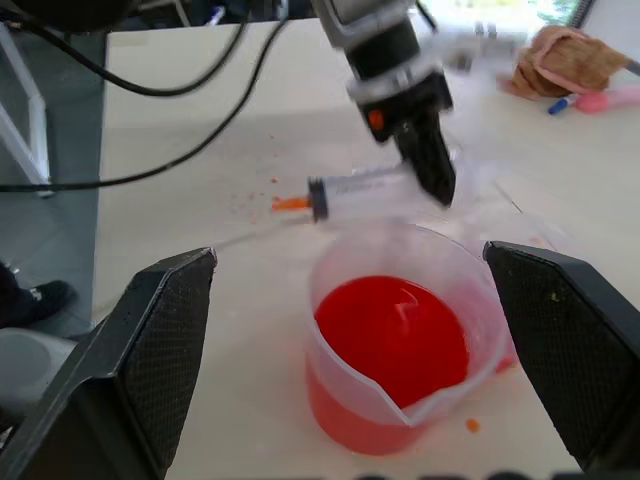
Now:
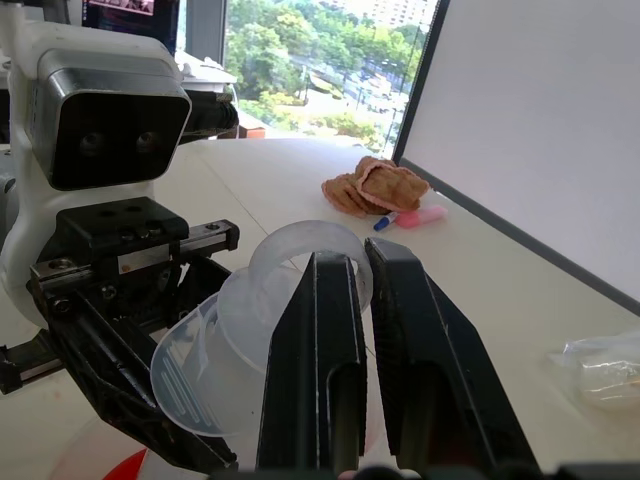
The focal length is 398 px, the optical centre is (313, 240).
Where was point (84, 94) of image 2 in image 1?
moved
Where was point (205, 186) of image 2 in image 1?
hidden
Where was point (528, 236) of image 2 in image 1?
out of view
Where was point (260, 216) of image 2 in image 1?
hidden
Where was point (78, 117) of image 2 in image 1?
moved
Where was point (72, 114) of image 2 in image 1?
moved
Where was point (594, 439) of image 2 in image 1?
out of view
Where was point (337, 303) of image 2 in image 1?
on the gripper
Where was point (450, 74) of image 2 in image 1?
out of view
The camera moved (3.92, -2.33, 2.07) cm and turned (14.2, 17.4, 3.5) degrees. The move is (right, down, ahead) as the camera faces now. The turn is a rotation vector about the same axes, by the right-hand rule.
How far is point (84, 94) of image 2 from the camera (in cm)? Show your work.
Match in image 1: it moved, so can't triangulate
Depth by eye ≈ 10.6 cm
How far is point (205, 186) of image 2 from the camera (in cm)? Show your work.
Match in image 1: hidden, so can't triangulate
Depth by eye ≈ 62.5 cm
